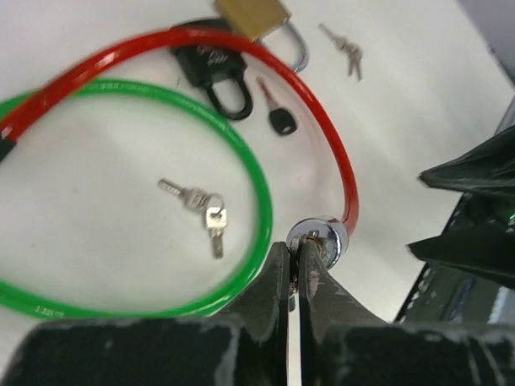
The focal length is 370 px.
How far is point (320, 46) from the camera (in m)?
0.41
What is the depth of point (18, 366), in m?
0.03
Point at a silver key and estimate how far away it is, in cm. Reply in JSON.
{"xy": [194, 196], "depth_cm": 29.2}
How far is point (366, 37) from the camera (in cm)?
45.8
